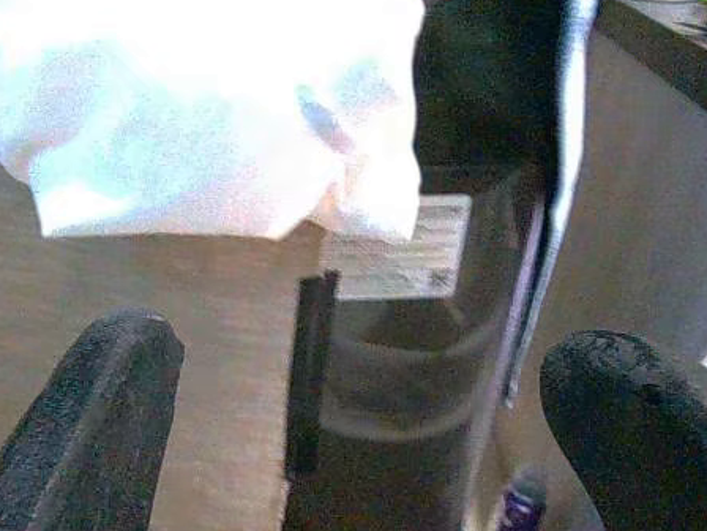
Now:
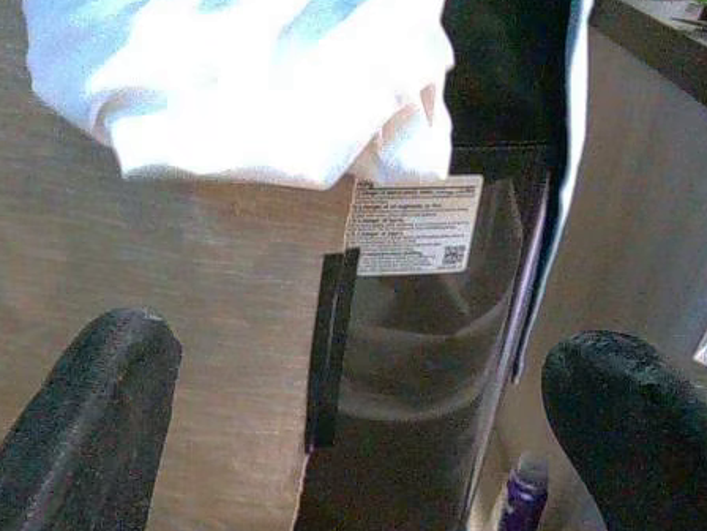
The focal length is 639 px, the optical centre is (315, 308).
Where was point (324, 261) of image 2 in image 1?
[300, 285]
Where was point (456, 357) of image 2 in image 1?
[446, 376]
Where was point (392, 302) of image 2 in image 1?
[375, 324]
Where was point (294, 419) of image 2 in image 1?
[272, 445]
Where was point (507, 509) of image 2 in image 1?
[504, 521]
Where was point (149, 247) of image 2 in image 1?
[114, 269]
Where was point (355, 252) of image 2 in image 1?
[334, 274]
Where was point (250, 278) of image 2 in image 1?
[222, 302]
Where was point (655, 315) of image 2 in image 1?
[656, 328]
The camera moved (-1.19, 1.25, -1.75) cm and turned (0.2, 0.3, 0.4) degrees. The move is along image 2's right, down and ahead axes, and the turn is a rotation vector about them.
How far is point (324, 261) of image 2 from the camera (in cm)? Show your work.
Match in image 1: (300, 285)
Lens distortion: small
Corrected for the turn = (300, 285) rotated by (-0.2, -0.3, -0.4) degrees = (297, 287)
Shift in x = 297 - 324 = -27 px
Pixels from centre = 297 - 315 = -18 px
Depth = (focal length * move right - pixels from centre * move ahead) / shift = (639 * (-1.19) - (-18) * (-1.75)) / (-27) = (-760.41 - 31.5) / (-27) = -791.91 / (-27) = 29.3 cm
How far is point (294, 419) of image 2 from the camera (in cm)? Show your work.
Match in image 1: (272, 445)
Lens distortion: small
Corrected for the turn = (272, 445) rotated by (-0.2, -0.3, -0.4) degrees = (270, 448)
Shift in y = 448 - 419 = 29 px
Pixels from centre = 448 - 308 = 140 px
Depth = (focal length * move down - pixels from centre * move ahead) / shift = (639 * 1.25 - 140 * (-1.75)) / 29 = (798.75 - (-245)) / 29 = 1043.75 / 29 = 36.0 cm
